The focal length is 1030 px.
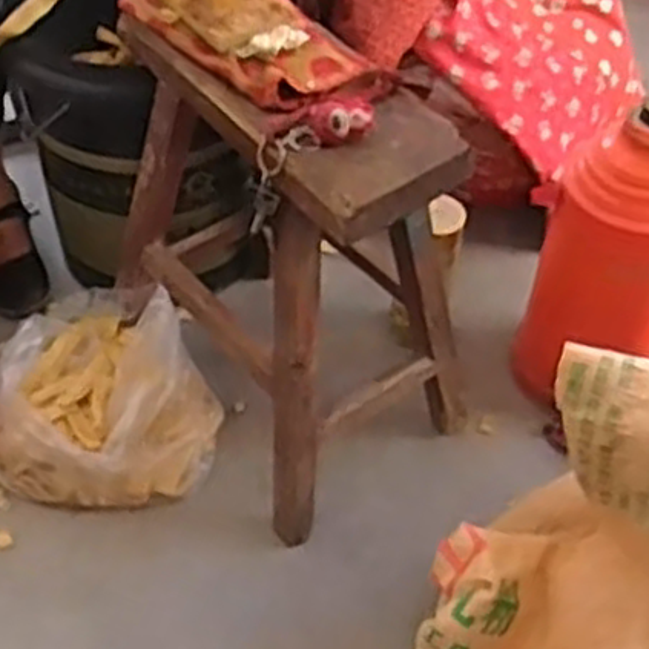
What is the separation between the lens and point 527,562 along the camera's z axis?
89.8 centimetres

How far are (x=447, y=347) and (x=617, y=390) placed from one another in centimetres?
36.9

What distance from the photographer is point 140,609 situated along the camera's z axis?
1.032 m

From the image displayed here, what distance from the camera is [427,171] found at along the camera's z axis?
0.844m

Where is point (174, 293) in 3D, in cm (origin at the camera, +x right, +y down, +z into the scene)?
(-16.7, -3.4, 113.7)

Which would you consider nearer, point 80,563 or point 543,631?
point 543,631

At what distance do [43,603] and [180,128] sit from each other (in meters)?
0.499

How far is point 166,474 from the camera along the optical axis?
1.115 metres

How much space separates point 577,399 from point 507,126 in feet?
1.977

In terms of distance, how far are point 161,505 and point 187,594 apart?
4.57 inches

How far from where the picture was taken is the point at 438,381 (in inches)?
45.03

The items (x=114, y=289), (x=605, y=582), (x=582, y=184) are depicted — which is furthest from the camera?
(x=114, y=289)

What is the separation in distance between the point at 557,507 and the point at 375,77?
0.438 metres

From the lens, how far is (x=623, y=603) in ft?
3.020

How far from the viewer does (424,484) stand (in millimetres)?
1154

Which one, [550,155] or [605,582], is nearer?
[605,582]

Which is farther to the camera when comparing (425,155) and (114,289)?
(114,289)

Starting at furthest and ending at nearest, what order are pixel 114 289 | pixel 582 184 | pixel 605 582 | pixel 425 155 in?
pixel 114 289 → pixel 582 184 → pixel 605 582 → pixel 425 155

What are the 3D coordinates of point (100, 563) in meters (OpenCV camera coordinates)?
(-0.235, 0.251, 1.074)

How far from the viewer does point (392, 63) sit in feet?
4.235

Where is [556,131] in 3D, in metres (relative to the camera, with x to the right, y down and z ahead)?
(0.286, -0.239, 1.299)

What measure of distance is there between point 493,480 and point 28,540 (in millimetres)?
509

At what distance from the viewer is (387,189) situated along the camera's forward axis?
0.827 meters
